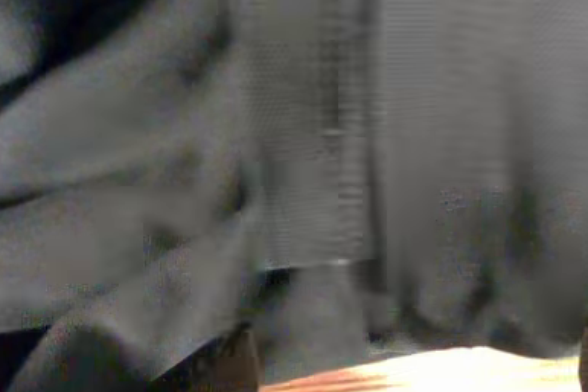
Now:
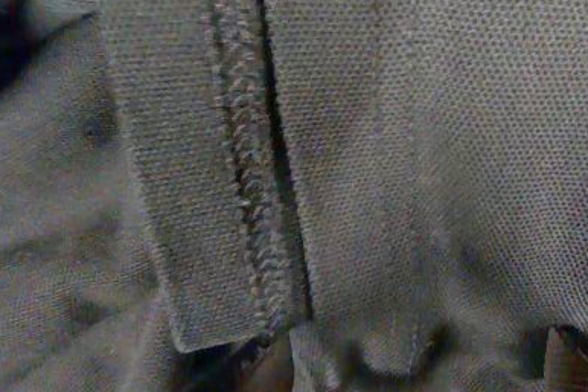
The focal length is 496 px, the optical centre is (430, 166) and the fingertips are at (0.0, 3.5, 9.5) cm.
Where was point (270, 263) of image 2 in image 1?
[352, 191]
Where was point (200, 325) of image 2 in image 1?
[285, 247]
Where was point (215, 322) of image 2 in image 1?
[299, 245]
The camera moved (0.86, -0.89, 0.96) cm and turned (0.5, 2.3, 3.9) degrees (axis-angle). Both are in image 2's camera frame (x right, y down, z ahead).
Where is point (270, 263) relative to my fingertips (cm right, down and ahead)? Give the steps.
Same point in image 1: (352, 191)
Lens distortion: small
With the camera's turn undone = (352, 191) rotated by (-0.5, -2.3, -3.9) degrees = (333, 202)
Parallax in x = 333 - 270 = 63 px
Pixels from centre = 333 - 430 = -97 px
Depth = (focal length · move right - pixels from centre · move ahead) / parallax = (496 · 0.86 - (-97) · 0.96) / 63 = (426.56 - (-93.12)) / 63 = 519.68 / 63 = 8.2 cm
Right of the camera = (x - centre x) · depth / focal length = (270 - 430) · 8.2 / 496 = -2.6 cm
Down from the camera = (y - centre y) · depth / focal length = (263 - 166) · 8.2 / 496 = 1.6 cm
Offset = (right, down, depth) - fingertips = (-2.6, 1.6, 8.2) - (0.0, 3.5, 9.5) = (-2.6, -1.9, -1.3) cm
Would the fingertips close on that exact spot? no
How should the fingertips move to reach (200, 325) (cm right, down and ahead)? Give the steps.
Same point in image 1: (285, 247)
Lens distortion: small
With the camera's turn undone = (285, 247) rotated by (-0.5, -2.3, -3.9) degrees = (269, 263)
Parallax in x = 269 - 200 = 69 px
Pixels from centre = 269 - 430 = -161 px
Depth = (focal length · move right - pixels from centre · move ahead) / parallax = (496 · 0.86 - (-161) · 0.96) / 69 = (426.56 - (-154.56)) / 69 = 581.12 / 69 = 8.4 cm
Right of the camera = (x - centre x) · depth / focal length = (200 - 430) · 8.4 / 496 = -3.9 cm
Down from the camera = (y - centre y) · depth / focal length = (325 - 166) · 8.4 / 496 = 2.7 cm
Offset = (right, down, depth) - fingertips = (-3.9, 2.7, 8.4) - (0.0, 3.5, 9.5) = (-3.9, -0.8, -1.1) cm
Would the fingertips close on that exact spot? maybe
